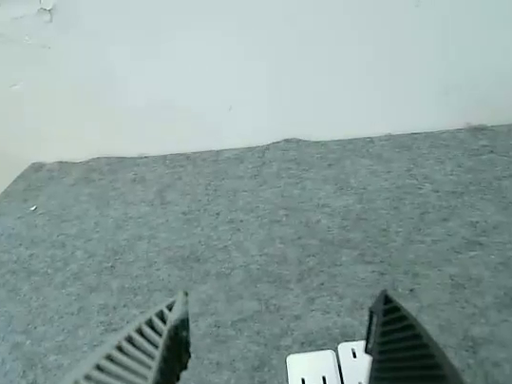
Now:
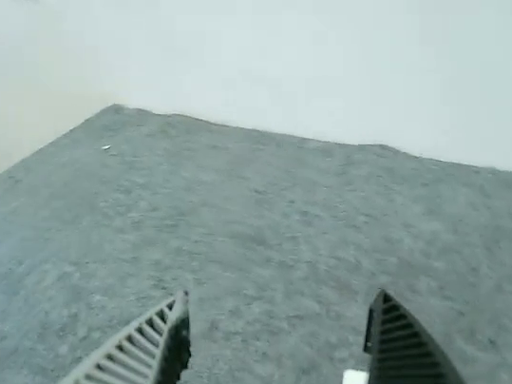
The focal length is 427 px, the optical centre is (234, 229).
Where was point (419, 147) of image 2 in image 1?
[320, 132]
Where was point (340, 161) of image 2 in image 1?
[253, 163]
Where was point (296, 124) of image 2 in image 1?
[207, 138]
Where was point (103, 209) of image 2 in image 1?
[40, 270]
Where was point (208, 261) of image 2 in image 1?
[151, 292]
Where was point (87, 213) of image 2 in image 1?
[26, 278]
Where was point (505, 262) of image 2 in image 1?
[411, 217]
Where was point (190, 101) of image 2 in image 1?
[102, 142]
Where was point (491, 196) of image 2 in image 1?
[389, 160]
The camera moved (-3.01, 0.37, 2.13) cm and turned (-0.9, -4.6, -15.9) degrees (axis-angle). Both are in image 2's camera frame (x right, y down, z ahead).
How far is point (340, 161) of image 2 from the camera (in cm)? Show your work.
In image 1: (253, 163)
Lens distortion: small
Corrected for the turn = (253, 163) rotated by (0.9, 4.6, 15.9) degrees = (306, 168)
Parallax in x = 306 − 340 = -34 px
Pixels from centre = 306 − 234 = 72 px
Depth = (focal length × move right − pixels from centre × move ahead) ÷ parallax = (427 × (-3.01) − 72 × 2.13) ÷ (-34) = (-1285.27 − 153.36) ÷ (-34) = -1438.63 ÷ (-34) = 42.3 cm
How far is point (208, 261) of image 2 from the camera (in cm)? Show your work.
In image 1: (151, 292)
Lens distortion: small
Corrected for the turn = (151, 292) rotated by (0.9, 4.6, 15.9) degrees = (173, 264)
Parallax in x = 173 − 208 = -35 px
Pixels from centre = 173 − 234 = -61 px
Depth = (focal length × move right − pixels from centre × move ahead) ÷ parallax = (427 × (-3.01) − (-61) × 2.13) ÷ (-35) = (-1285.27 − (-129.93)) ÷ (-35) = -1155.34 ÷ (-35) = 33.0 cm
